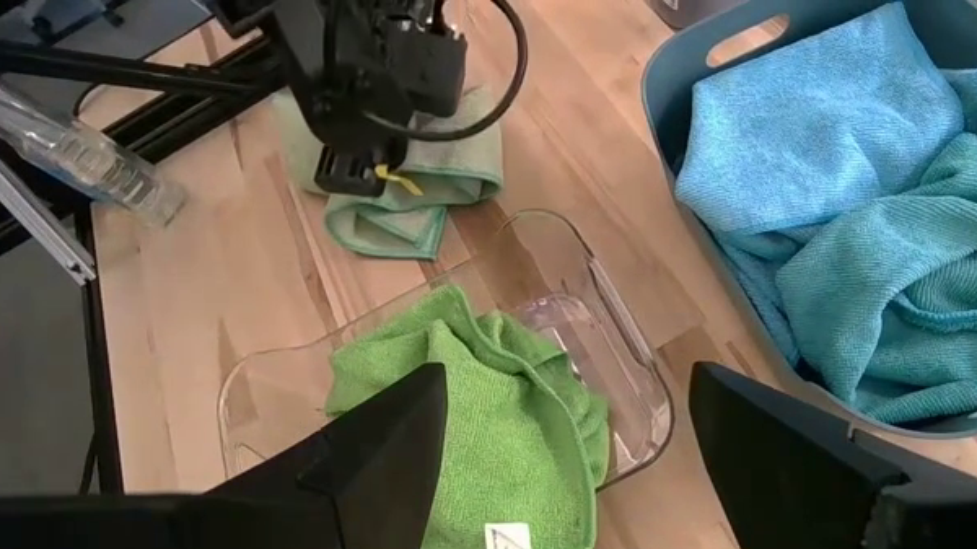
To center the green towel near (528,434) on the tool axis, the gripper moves 1 cm to the left and 13 cm down.
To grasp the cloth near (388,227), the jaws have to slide left.
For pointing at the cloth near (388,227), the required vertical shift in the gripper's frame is down.
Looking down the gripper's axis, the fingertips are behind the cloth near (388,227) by 37 cm.
